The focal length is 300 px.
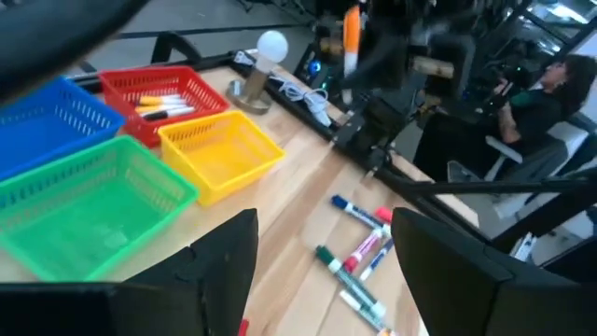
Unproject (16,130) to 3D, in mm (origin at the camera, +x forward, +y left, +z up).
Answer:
(338, 321, 46)

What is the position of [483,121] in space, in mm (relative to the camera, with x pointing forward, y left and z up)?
(2023, -1236, 332)

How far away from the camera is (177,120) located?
40.5 cm

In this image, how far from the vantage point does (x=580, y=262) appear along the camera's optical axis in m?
2.320

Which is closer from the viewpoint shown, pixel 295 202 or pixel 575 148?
pixel 295 202

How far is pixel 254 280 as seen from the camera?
35.5 centimetres

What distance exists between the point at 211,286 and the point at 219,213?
34.9 cm

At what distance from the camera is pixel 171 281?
5.8cm

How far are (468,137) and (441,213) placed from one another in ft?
5.674

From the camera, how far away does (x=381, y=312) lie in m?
0.395

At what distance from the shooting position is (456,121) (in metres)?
2.163

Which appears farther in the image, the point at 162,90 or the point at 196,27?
the point at 196,27

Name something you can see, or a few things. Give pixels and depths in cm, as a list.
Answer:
- orange marker (352, 38): 31.0 cm

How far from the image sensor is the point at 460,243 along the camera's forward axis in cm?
7.7

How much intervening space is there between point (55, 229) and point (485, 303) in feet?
1.169

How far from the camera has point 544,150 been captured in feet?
6.238

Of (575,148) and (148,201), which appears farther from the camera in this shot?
(575,148)

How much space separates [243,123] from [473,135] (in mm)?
2080
